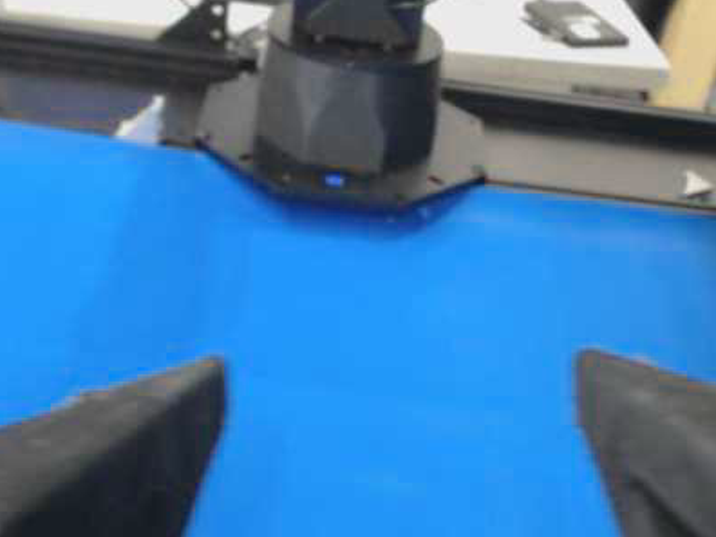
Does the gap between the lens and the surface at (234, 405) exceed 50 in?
No
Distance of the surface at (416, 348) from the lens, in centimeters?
64.9 cm or so.
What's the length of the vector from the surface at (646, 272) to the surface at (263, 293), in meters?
Around 0.246 m, point to point.
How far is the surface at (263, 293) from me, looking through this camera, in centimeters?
67.0 cm.
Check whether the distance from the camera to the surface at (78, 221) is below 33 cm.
No
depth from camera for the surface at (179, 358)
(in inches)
Close to 24.0 in.
